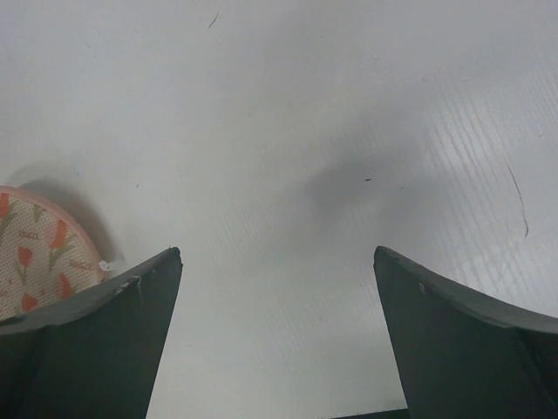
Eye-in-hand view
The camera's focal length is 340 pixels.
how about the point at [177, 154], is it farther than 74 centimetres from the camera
nope
